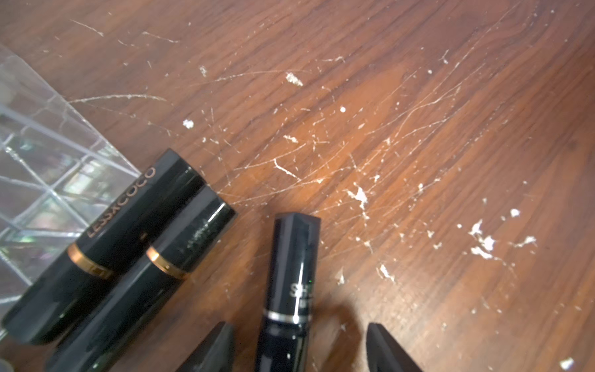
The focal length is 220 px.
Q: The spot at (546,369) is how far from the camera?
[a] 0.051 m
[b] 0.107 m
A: [b] 0.107 m
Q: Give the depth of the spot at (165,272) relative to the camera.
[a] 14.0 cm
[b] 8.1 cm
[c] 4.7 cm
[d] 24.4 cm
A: [b] 8.1 cm
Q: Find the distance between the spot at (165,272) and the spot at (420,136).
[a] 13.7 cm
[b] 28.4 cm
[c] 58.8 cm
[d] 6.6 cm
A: [a] 13.7 cm
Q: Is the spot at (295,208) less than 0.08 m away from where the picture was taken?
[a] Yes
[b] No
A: [b] No
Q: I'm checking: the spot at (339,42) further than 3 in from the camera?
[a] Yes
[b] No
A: [a] Yes
